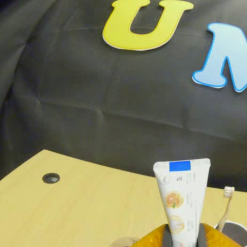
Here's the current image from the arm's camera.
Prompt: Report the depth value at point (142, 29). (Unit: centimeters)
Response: 62.1

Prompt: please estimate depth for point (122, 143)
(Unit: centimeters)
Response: 69.6

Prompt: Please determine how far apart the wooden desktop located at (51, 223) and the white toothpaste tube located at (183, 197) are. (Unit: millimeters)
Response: 384

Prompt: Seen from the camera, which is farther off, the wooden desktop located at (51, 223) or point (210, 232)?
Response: wooden desktop located at (51, 223)

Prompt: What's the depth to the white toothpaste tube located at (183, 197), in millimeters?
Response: 95

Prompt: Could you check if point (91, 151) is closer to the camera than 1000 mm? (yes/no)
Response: Yes

